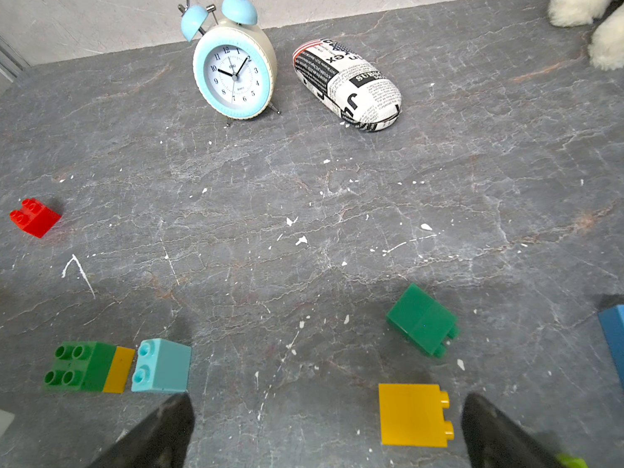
### Horizontally, relative to the light blue brick near (162, 364), is the dark green brick near (421, 318) left or right in the picture? Format: JSON
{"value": "right"}

### What horizontal direction in the frame should the pale blue alarm clock be shifted so that it lines up with the gripper? Format: JSON
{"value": "right"}

### Horizontal direction for moving the light blue brick near (162, 364) to the red brick near (35, 218)? (left/right)
Format: JSON
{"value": "left"}

### With a reach of 0.06 m from the fingertips, would the gripper be unable to touch the yellow square brick near (413, 414) without moving the arm? Format: JSON
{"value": true}

### Relative to the light blue brick near (162, 364), is the red brick near (35, 218) up or down in the image? Format: JSON
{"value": "up"}

### With the pale blue alarm clock as the fixed target, is the light blue brick near (162, 364) moved down or up in the image? Format: JSON
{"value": "up"}

